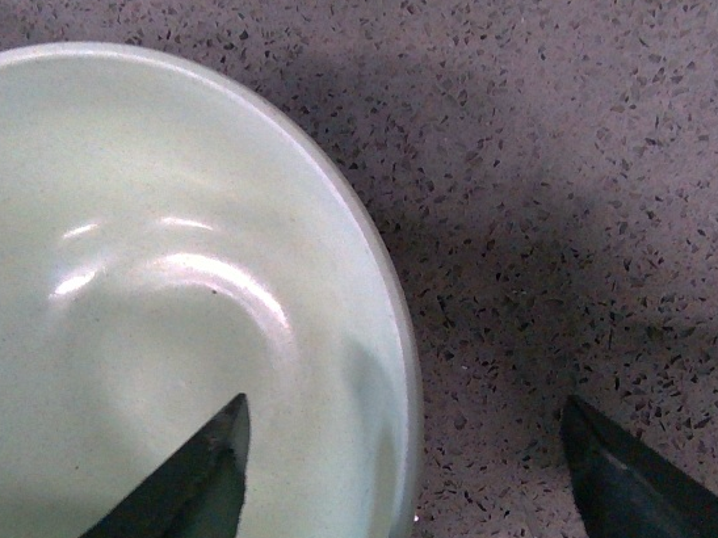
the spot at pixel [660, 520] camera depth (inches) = 2.8
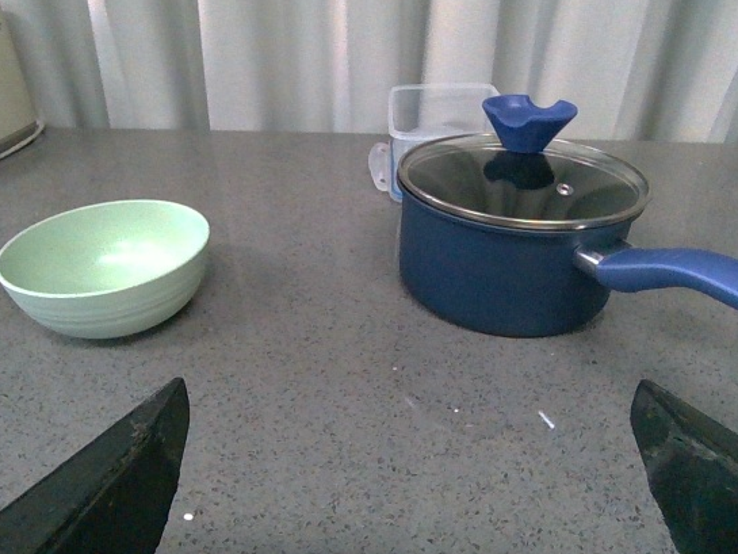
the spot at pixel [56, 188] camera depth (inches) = 23.0
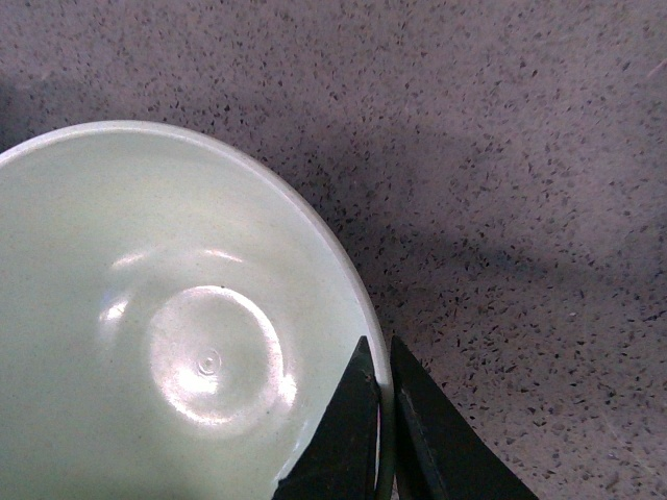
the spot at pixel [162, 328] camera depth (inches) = 5.7
